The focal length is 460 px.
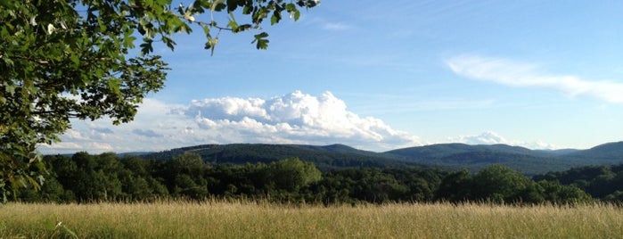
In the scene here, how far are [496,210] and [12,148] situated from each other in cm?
1161

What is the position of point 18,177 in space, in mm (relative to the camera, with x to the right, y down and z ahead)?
(-2939, 585, 4613)

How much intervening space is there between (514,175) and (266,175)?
134ft

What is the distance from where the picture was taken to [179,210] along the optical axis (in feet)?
38.4

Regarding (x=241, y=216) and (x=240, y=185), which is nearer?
(x=241, y=216)

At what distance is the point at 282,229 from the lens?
29.5 feet

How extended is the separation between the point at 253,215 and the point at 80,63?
6.76 meters

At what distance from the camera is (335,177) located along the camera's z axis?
249 feet

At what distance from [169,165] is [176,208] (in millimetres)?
58754

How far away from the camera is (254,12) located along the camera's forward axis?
4293 mm

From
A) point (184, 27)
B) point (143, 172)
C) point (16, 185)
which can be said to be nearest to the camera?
point (184, 27)

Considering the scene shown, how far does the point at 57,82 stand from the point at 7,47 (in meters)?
3.33

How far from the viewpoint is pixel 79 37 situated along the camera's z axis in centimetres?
434

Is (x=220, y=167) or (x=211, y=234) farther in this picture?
(x=220, y=167)

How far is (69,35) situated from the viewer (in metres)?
3.96

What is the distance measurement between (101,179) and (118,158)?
15.4 metres

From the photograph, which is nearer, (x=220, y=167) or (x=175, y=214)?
(x=175, y=214)

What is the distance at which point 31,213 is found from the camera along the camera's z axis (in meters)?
12.4

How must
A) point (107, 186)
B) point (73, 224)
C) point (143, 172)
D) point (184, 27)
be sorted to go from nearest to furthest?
point (184, 27), point (73, 224), point (107, 186), point (143, 172)

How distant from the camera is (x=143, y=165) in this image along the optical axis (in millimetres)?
66125

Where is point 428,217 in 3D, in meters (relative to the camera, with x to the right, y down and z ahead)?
(2.76, 2.31, 10.90)

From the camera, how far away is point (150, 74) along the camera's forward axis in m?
10.7

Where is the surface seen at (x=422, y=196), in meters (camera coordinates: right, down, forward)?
(15.52, 10.74, 64.12)
